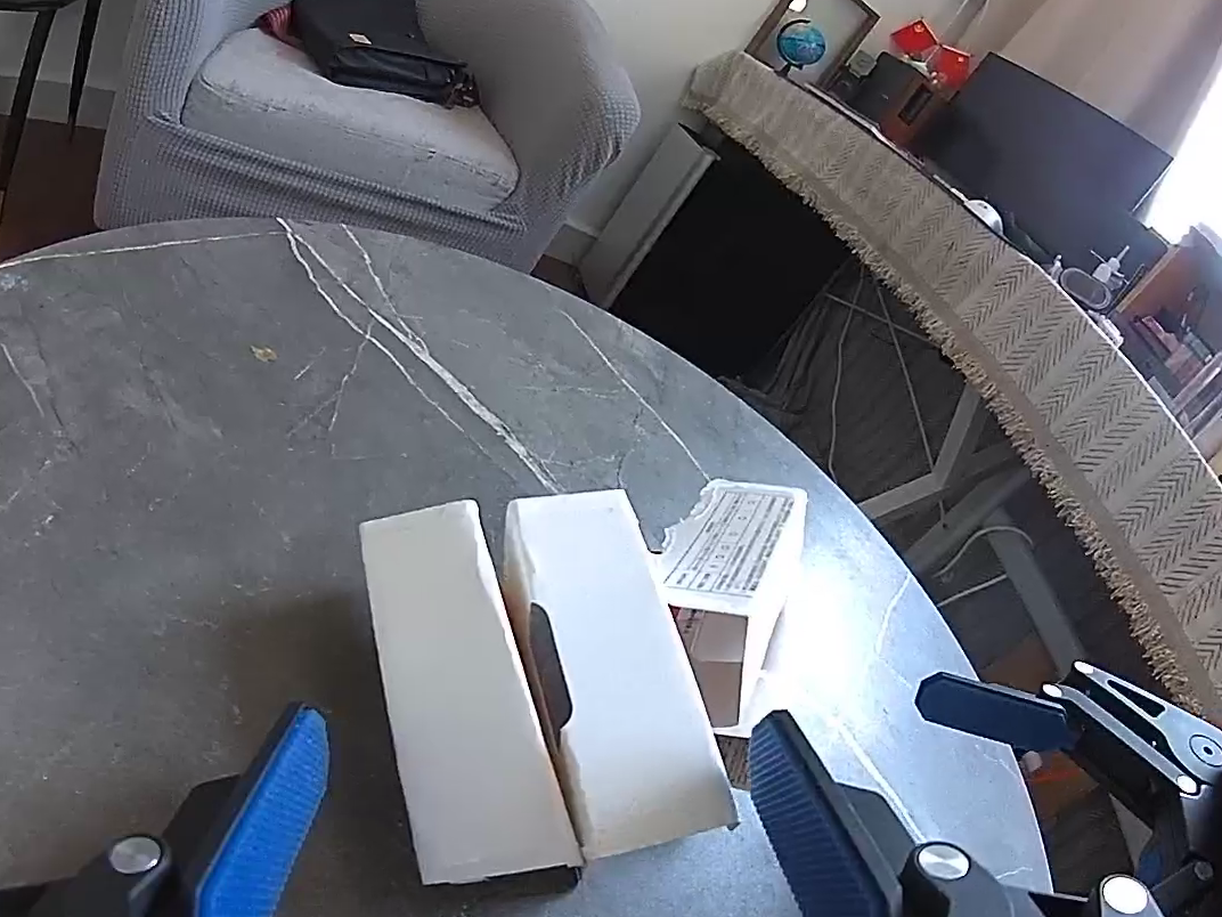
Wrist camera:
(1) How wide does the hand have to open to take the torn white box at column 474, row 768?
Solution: ~1.0 inches
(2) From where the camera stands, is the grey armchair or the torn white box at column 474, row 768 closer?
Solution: The torn white box
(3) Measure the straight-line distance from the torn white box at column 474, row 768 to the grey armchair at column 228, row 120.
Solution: ~35.6 inches
